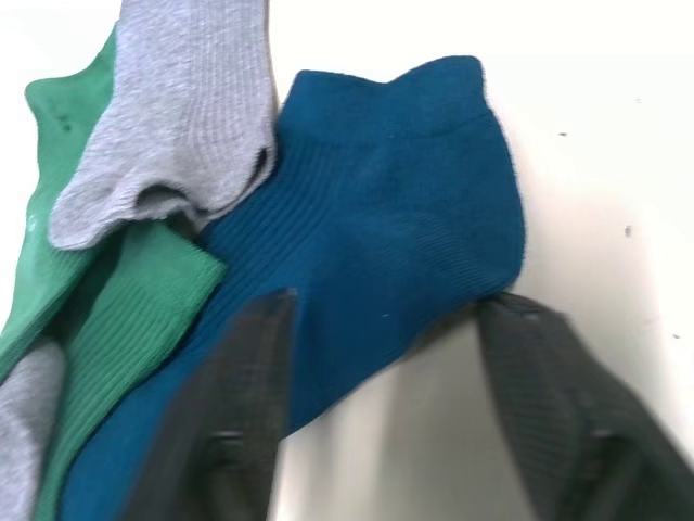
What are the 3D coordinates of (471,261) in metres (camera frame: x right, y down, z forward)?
(0.027, 0.001, 0.093)

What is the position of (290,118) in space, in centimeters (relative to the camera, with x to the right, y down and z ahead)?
(-1.8, -4.2, 13.2)

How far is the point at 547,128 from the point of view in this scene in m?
0.12

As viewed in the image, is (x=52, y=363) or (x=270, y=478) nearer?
(x=270, y=478)

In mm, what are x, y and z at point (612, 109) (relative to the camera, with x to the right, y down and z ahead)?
(69, -38, 111)

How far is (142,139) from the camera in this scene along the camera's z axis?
148 millimetres

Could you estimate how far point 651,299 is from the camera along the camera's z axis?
0.313ft

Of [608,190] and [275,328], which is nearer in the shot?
[275,328]

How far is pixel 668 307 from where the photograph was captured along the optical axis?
9.4 cm

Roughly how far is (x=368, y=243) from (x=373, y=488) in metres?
0.06

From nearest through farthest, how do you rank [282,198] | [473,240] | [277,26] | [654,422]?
[654,422] → [473,240] → [282,198] → [277,26]

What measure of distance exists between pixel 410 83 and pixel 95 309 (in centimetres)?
12.1

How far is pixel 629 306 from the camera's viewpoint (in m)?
0.10

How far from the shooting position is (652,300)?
0.10m

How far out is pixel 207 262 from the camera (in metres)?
0.12

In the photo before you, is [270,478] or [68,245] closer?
[270,478]

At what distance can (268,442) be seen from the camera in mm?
68

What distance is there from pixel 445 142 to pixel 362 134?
0.02m

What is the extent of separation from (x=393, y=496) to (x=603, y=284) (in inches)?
2.83

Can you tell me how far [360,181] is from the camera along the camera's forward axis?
115 millimetres

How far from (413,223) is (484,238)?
0.053ft

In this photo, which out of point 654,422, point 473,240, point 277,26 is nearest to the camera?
point 654,422

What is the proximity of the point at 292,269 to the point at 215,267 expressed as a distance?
2.3 centimetres
